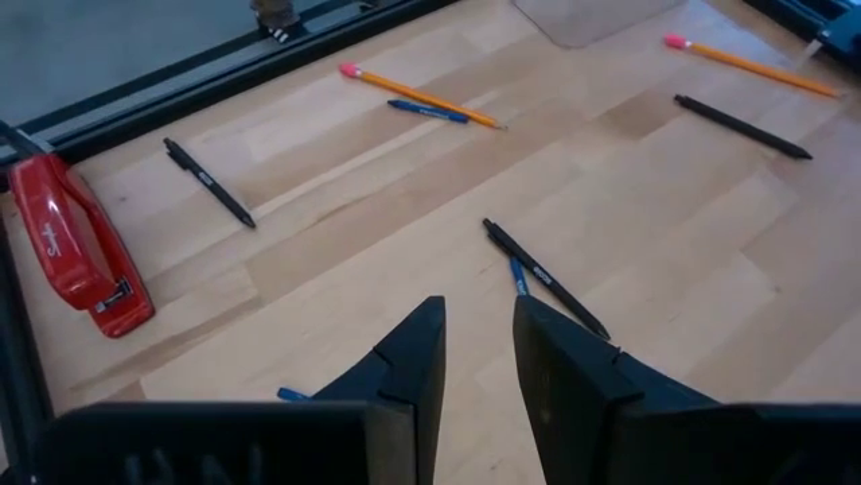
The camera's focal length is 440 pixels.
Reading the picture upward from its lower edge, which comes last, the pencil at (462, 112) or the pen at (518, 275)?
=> the pencil
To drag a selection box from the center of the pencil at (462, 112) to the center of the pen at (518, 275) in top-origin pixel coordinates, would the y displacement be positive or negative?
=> positive
